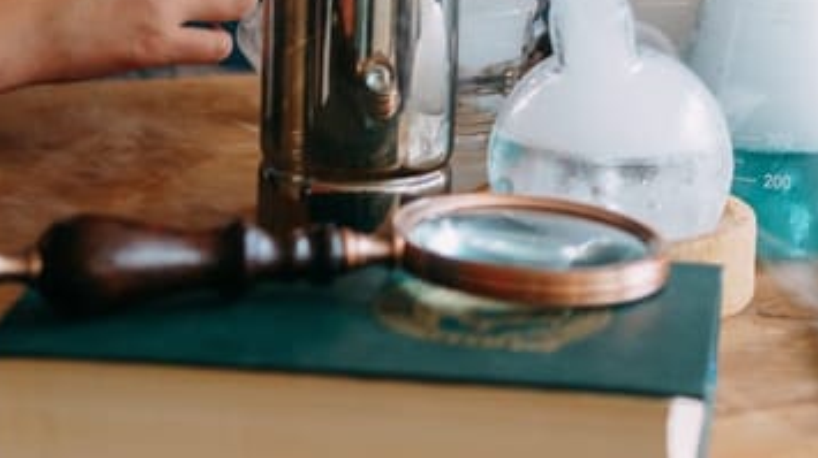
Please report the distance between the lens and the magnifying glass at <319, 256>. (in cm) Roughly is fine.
97 centimeters.
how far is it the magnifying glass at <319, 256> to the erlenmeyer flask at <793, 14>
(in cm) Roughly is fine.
25 centimeters.
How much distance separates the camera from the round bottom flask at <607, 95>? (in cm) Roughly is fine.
108 centimeters.
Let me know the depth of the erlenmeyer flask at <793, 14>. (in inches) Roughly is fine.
46 inches.
